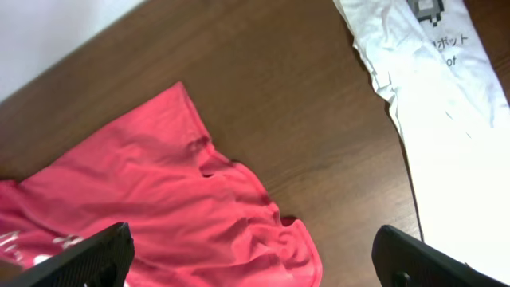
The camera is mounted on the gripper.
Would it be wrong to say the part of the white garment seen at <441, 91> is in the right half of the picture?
No.
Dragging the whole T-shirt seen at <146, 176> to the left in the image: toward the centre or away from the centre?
Away from the centre.
